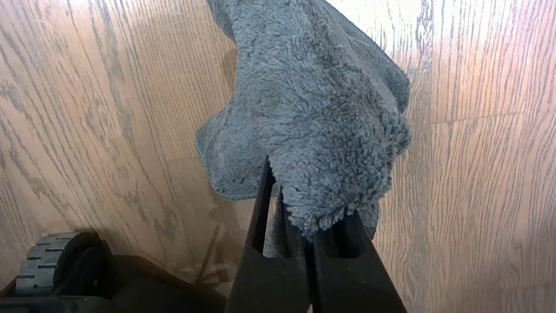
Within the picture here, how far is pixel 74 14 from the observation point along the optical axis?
0.41m

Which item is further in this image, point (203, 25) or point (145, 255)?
point (145, 255)

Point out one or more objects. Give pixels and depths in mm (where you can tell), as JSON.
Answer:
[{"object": "floor", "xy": [510, 158], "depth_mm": 473}, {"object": "cloth", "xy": [310, 94]}, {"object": "ribbed wheel", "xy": [47, 268], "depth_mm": 424}]

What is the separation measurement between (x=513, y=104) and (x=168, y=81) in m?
0.46

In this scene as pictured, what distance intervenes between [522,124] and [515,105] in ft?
0.10

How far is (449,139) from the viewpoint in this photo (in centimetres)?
46.0

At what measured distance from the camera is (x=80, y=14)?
41.4cm

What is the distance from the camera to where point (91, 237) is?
50.4cm

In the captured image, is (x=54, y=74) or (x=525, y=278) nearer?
(x=54, y=74)

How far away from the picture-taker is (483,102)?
1.450ft

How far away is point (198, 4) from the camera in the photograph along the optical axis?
0.41 metres

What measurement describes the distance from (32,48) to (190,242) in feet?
1.14

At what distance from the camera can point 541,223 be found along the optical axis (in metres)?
0.51

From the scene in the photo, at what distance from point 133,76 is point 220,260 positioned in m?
0.31

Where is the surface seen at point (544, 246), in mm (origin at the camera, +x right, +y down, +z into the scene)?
(423, 143, 529)

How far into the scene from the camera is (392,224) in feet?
1.68

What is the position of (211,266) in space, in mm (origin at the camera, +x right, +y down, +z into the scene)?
(-111, 182, 545)
